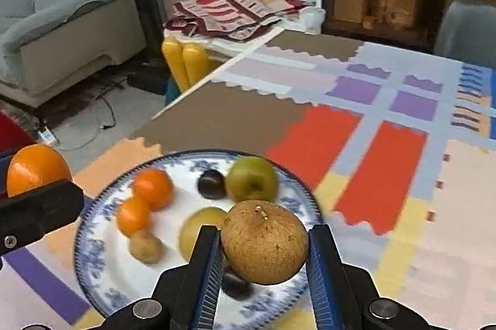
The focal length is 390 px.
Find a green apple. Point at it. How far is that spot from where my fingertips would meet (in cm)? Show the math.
Where the fingertips would meet: pixel (267, 240), depth: about 12.9 cm
Green apple: pixel (252, 178), depth: about 32.7 cm
Ahead = object depth - fingertip depth = 32.7 - 12.9 = 19.8 cm
Right of the fingertips: about -1.1 cm
Down from the fingertips: about 0.2 cm
Distance = sqrt(ahead^2 + right^2 + down^2) = sqrt(19.8^2 + (-1.1)^2 + 0.2^2) = 19.8 cm
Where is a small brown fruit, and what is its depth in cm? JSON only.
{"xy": [146, 245], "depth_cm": 28.8}
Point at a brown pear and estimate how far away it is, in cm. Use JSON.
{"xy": [265, 241], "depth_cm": 10.4}
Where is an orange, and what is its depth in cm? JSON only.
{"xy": [37, 169], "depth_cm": 14.1}
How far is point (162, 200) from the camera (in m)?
0.340
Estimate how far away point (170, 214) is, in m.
0.344
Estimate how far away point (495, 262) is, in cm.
28.1
